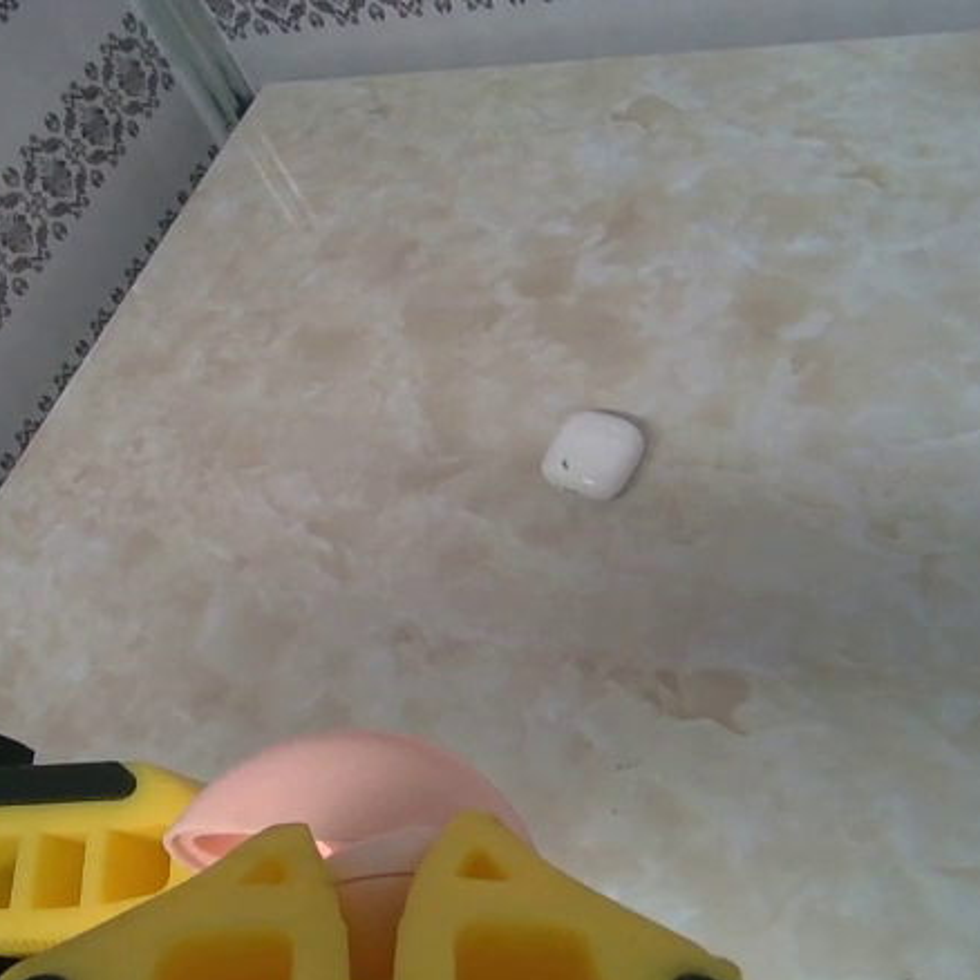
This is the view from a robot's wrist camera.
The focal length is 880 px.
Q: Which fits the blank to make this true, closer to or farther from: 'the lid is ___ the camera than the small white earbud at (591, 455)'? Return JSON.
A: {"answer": "closer to"}
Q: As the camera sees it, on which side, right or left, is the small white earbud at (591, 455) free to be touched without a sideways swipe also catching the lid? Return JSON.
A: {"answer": "right"}
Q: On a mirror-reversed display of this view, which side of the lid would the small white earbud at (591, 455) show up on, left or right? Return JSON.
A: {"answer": "left"}
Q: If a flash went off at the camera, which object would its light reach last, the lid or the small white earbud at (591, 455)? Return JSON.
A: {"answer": "the small white earbud"}
